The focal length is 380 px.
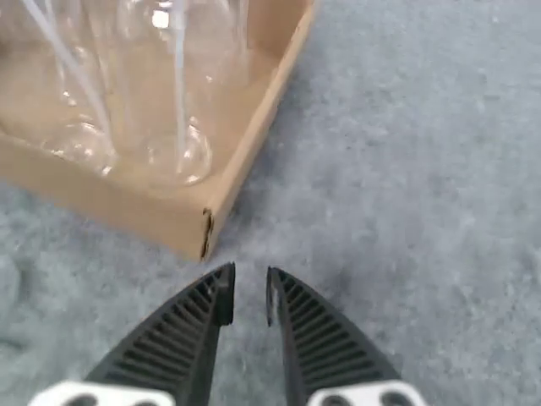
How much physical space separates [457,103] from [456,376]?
0.17 m

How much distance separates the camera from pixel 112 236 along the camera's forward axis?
0.18m

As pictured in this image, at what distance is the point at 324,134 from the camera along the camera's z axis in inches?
8.98

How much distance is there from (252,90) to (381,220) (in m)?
0.11

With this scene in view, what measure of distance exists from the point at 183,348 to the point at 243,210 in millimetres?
113

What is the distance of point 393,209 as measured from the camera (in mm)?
212

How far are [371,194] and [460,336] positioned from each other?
0.08 meters

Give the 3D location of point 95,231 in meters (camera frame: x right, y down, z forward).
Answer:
(-0.087, 0.013, 0.181)

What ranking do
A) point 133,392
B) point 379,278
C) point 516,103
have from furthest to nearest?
point 516,103, point 379,278, point 133,392

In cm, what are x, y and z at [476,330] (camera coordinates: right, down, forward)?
(9.8, 6.3, 18.9)

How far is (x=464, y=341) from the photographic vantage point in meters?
0.19

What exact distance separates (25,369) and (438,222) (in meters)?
0.21

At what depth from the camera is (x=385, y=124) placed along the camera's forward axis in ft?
0.79

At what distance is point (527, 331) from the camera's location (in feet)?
0.64

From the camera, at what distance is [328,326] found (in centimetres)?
10.0

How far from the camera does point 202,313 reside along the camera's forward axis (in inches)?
4.00

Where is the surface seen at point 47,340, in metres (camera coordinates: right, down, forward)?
(-0.096, 0.057, 0.159)

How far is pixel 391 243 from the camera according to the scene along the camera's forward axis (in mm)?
202

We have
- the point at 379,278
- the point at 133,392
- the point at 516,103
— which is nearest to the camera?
the point at 133,392

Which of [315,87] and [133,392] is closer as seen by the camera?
[133,392]

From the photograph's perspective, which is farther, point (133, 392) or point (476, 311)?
point (476, 311)

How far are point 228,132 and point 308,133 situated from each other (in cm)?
4.7
